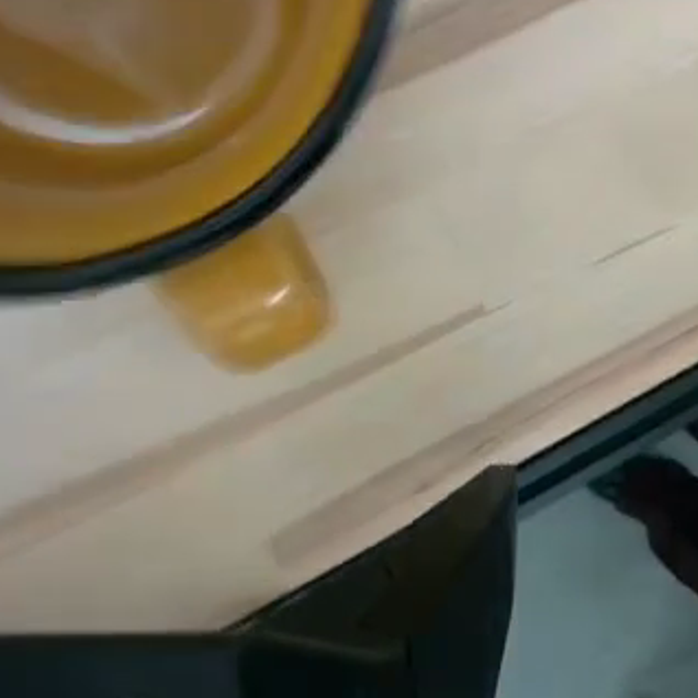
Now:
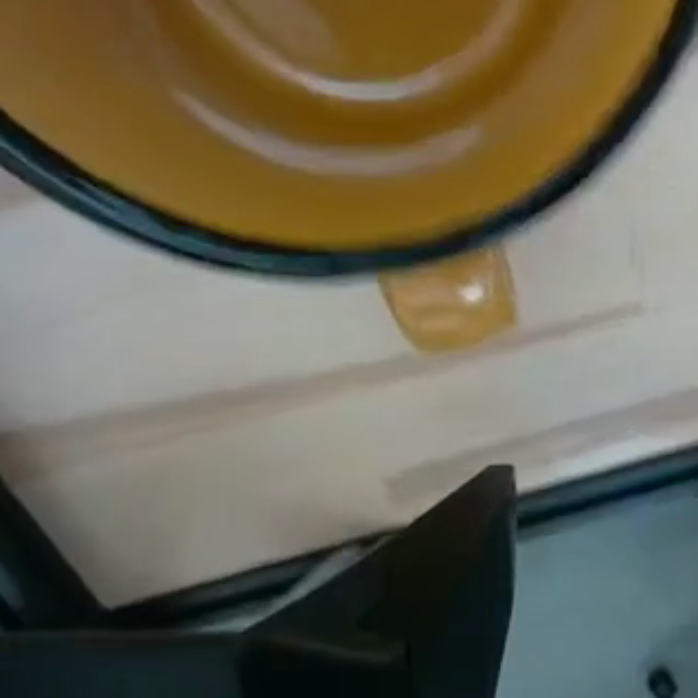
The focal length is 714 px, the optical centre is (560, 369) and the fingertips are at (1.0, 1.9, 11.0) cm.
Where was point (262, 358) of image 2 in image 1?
[99, 438]
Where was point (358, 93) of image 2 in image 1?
[151, 129]
